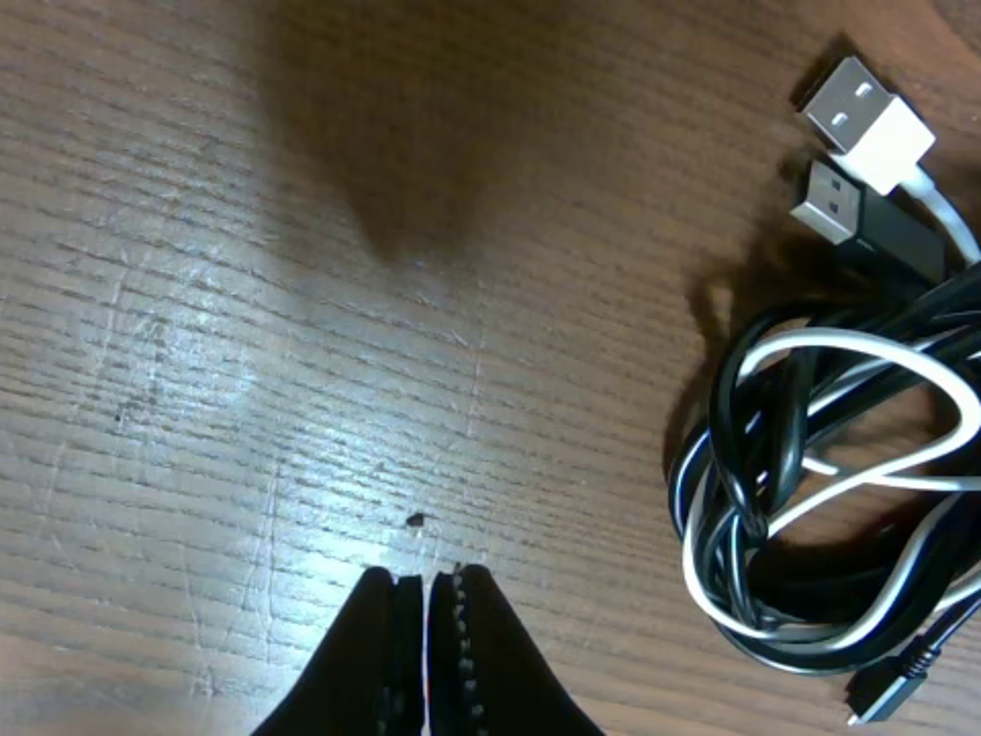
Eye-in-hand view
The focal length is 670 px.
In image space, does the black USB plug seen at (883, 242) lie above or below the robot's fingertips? above
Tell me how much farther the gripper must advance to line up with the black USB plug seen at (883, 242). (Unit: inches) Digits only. 2
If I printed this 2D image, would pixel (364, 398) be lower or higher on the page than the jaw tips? higher
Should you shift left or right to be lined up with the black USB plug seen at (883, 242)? right
